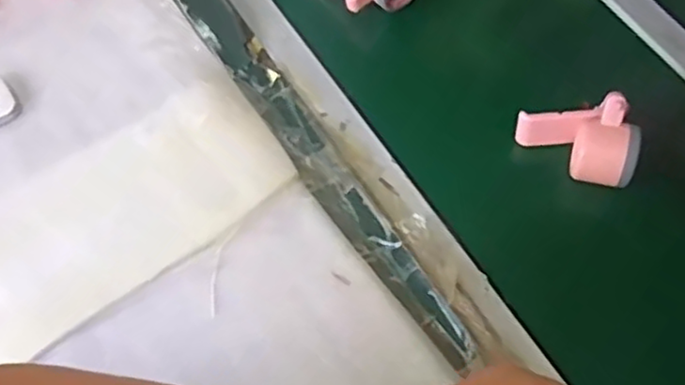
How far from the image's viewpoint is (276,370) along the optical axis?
0.605 m

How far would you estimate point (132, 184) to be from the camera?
686mm

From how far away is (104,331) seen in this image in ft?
2.046

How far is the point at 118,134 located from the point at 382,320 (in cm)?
33.5

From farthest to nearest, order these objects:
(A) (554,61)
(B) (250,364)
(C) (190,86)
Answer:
(A) (554,61)
(C) (190,86)
(B) (250,364)

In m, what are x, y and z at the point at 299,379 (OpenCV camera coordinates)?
(-0.037, 0.169, 0.598)

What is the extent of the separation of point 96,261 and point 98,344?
0.079 m

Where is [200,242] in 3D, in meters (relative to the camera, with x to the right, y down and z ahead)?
(-0.131, 0.050, 0.650)

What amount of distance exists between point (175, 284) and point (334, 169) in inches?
7.38

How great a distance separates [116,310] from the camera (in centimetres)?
63.1

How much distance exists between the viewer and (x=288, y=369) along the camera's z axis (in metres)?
0.604

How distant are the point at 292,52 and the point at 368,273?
287 millimetres

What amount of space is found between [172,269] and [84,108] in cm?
22.1

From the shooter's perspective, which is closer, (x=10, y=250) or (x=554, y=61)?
(x=10, y=250)

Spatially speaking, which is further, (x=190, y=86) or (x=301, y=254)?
(x=190, y=86)

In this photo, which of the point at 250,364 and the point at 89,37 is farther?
the point at 89,37

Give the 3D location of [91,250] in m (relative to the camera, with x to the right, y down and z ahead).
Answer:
(-0.233, 0.057, 0.657)

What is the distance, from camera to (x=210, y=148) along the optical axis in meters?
0.687

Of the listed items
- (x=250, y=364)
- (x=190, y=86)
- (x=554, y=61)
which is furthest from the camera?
(x=554, y=61)

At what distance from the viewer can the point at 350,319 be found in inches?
24.07

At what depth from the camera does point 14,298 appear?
642 millimetres

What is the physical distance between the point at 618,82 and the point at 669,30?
0.149 m

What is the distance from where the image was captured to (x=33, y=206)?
0.687 m
